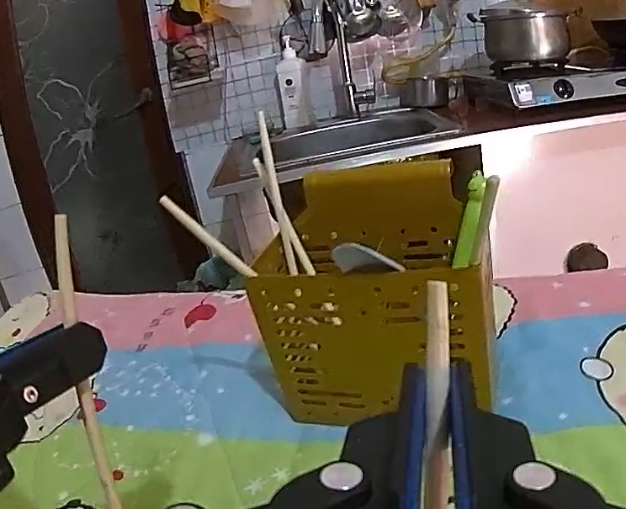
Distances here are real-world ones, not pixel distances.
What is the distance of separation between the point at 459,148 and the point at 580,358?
887 mm

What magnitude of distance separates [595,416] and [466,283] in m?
0.14

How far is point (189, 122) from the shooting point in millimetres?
1596

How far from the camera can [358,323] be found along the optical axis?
1.041 feet

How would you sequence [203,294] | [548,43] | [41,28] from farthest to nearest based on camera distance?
[41,28], [548,43], [203,294]

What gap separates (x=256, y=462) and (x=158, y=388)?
14.4 centimetres

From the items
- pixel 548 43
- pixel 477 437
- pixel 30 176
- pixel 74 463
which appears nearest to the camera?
pixel 477 437

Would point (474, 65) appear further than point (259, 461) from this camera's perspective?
Yes

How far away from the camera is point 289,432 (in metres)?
0.37

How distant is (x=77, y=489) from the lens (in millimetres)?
348

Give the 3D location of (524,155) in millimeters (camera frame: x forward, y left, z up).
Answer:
(1166, -507, 243)

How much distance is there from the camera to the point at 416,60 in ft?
4.93

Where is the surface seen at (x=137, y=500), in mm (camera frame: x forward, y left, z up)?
(332, 135, -173)

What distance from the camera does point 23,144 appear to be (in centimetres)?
158.9

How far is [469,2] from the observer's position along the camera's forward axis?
147.2cm

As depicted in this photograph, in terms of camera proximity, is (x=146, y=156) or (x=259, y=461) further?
(x=146, y=156)

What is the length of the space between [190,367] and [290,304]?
18.3 cm

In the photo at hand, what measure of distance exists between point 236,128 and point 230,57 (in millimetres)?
225

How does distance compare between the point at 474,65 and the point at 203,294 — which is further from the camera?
the point at 474,65

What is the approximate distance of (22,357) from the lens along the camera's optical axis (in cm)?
15.0

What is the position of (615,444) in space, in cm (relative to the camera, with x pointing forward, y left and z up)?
(26.7, -18.1, -12.2)

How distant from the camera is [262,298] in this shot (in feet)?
1.10

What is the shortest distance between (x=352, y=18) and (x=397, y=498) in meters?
1.50
